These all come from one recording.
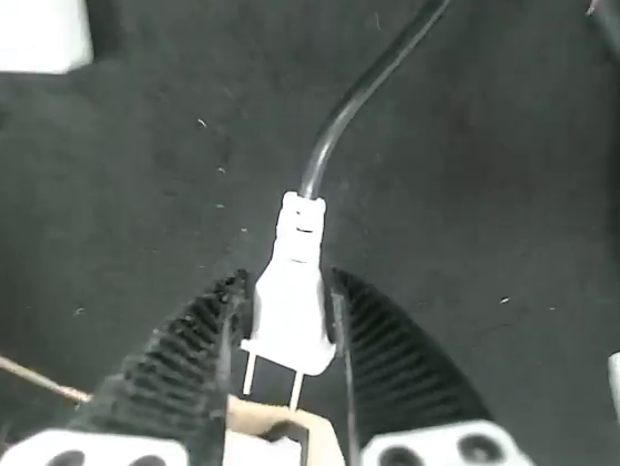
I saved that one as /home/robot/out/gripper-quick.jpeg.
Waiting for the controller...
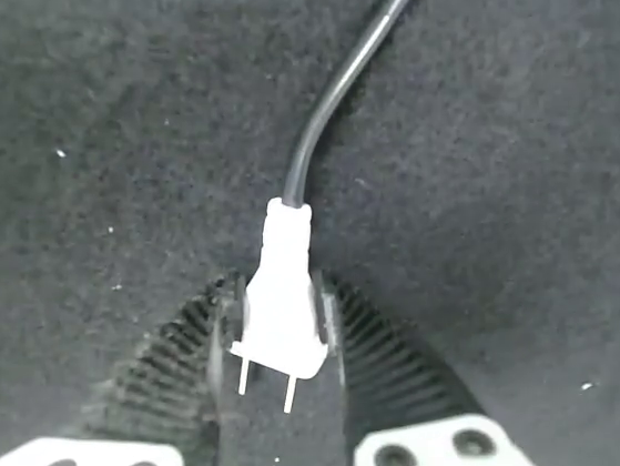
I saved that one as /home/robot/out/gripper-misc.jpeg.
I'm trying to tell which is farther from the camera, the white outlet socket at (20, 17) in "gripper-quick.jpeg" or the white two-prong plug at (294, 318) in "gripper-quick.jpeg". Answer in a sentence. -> The white outlet socket lies farther out.
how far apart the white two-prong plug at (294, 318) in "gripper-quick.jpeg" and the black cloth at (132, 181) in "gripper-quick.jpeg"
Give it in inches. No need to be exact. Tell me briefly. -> Somewhere around 4 inches.
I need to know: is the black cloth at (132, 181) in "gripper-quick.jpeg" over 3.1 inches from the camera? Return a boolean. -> True
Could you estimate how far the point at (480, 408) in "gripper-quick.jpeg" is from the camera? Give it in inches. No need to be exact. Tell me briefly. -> Close to 3 inches.
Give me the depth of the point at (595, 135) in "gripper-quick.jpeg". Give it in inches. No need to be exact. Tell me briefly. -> Close to 7 inches.
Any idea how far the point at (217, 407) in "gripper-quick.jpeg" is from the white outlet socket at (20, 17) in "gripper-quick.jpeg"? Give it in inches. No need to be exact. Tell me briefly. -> Just about 5 inches.
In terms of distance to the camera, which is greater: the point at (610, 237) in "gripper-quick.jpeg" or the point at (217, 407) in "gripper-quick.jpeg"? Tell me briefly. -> the point at (610, 237) in "gripper-quick.jpeg"
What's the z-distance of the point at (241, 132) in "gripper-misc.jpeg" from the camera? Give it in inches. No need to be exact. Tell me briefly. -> Looks like 4 inches.
